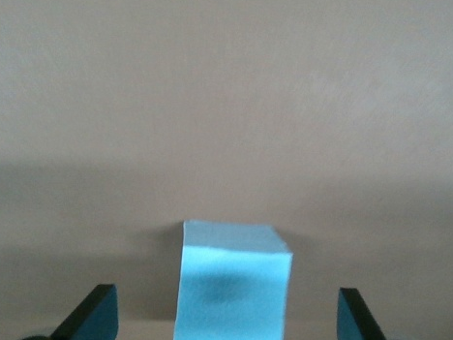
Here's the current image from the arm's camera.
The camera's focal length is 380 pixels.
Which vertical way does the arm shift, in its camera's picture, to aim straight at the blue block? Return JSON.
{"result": "up"}
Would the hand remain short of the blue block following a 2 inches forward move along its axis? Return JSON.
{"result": false}
